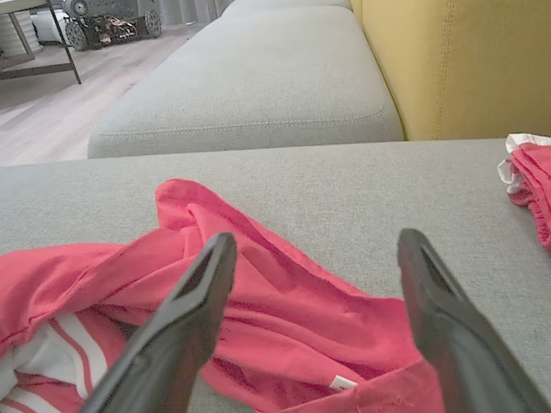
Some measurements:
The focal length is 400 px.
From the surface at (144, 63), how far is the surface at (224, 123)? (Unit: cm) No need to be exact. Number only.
223
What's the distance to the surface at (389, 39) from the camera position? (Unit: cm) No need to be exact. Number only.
84
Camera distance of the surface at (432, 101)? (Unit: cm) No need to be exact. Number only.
60
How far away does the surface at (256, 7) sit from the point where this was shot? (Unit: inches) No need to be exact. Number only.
66
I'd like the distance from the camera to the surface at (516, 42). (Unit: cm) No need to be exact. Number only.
51
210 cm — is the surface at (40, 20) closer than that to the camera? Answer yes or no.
no
